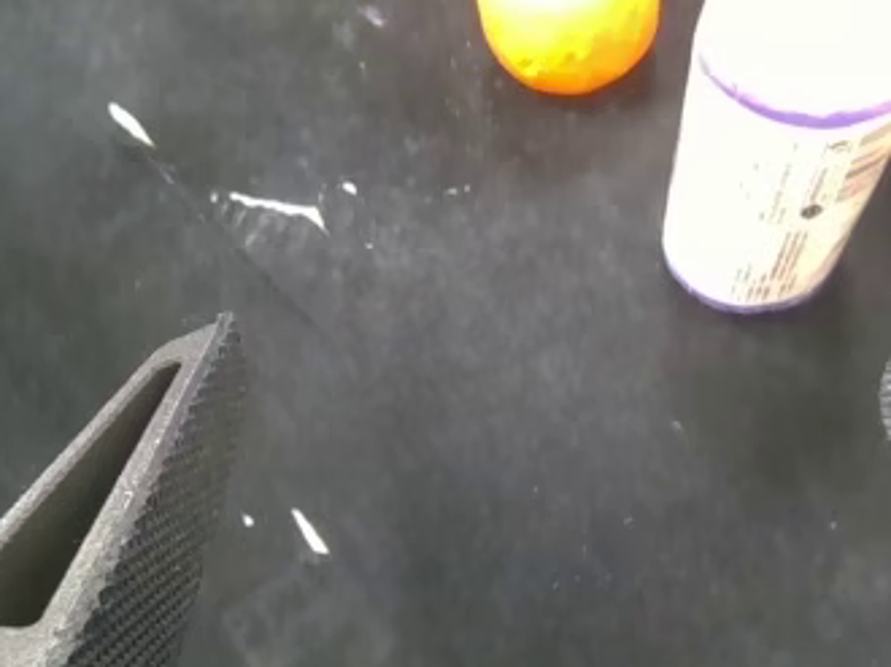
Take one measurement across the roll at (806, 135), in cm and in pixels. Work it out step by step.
Actual size ≈ 6.1 cm
Edge pixels: (690, 79), (882, 172)
Size in pixels = √((882 - 690)² + (172 - 79)²) = 213 px
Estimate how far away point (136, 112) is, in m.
0.392
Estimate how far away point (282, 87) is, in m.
0.388
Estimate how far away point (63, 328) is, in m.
0.355
